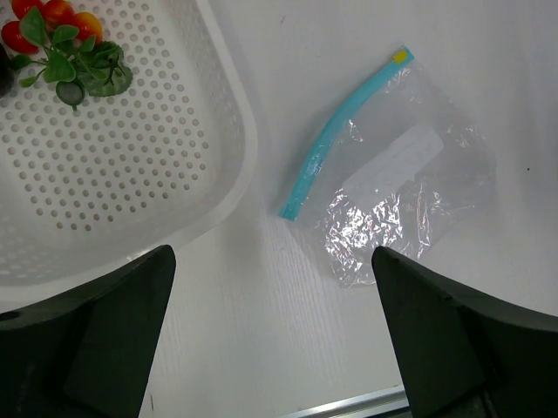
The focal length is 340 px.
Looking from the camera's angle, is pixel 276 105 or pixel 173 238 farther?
pixel 276 105

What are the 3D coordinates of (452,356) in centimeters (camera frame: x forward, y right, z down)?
(8.4, 4.3, 3.6)

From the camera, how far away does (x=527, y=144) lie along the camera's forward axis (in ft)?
1.249

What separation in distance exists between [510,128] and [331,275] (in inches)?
10.35

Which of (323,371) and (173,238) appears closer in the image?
(173,238)

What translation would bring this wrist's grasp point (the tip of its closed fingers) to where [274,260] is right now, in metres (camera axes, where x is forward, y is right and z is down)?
(0.187, -0.004, 0.029)

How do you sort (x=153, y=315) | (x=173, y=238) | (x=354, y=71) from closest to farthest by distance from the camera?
(x=153, y=315) < (x=173, y=238) < (x=354, y=71)

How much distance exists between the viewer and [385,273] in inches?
5.30

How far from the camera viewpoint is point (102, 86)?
0.980 feet

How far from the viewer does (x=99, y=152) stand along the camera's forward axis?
31.2 centimetres

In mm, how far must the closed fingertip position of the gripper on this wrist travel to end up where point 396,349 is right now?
60

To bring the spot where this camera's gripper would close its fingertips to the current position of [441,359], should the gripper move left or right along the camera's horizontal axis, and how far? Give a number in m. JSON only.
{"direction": "right", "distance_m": 0.045}

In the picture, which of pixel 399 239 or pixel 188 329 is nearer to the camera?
pixel 188 329

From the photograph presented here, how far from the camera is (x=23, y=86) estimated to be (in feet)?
0.990

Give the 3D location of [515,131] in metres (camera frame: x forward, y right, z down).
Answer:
(0.379, 0.265, -0.092)

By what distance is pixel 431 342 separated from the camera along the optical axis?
3.77 inches

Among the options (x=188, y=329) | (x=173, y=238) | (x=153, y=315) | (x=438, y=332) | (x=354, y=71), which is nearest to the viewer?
(x=438, y=332)

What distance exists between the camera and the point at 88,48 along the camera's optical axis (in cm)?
28.6

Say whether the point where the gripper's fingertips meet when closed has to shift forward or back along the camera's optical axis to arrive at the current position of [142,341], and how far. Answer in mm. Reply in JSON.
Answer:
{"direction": "back", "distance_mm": 36}

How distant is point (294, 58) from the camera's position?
0.345m

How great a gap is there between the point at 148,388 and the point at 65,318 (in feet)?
0.959

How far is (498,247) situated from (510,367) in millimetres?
366

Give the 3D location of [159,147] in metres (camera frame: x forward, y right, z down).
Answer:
(0.319, -0.114, -0.061)

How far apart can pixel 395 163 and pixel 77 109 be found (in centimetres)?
31.3

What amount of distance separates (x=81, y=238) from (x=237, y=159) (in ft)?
0.539

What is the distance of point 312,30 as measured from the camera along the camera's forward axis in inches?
13.73

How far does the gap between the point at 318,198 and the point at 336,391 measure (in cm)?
19.6
